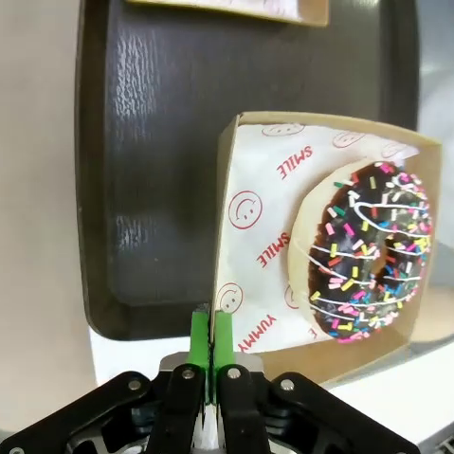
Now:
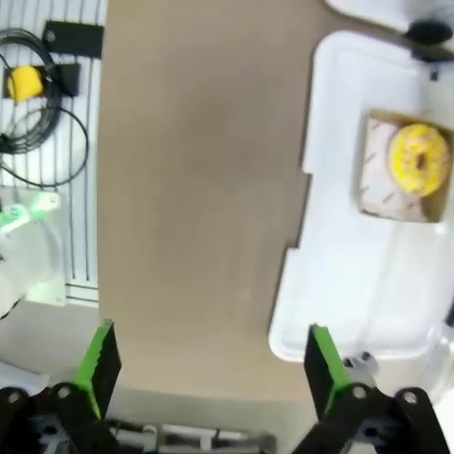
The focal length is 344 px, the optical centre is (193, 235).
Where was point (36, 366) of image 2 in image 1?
out of view
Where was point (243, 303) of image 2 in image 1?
[69, 355]
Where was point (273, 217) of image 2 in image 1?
[71, 283]
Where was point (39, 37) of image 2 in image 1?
out of view
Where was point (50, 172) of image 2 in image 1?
out of view
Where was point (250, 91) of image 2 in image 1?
[29, 178]
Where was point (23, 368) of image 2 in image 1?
out of view
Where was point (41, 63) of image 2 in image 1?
out of view
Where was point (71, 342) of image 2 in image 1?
out of view
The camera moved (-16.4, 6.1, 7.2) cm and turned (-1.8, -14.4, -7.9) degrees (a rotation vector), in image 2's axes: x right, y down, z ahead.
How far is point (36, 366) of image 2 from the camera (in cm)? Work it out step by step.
Match in image 1: out of view, so can't triangulate
Depth ≈ 178.7 cm
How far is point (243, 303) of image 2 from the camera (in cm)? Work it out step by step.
Match in image 1: (69, 355)
Lens distortion: too large to triangulate
Depth ≈ 48.5 cm
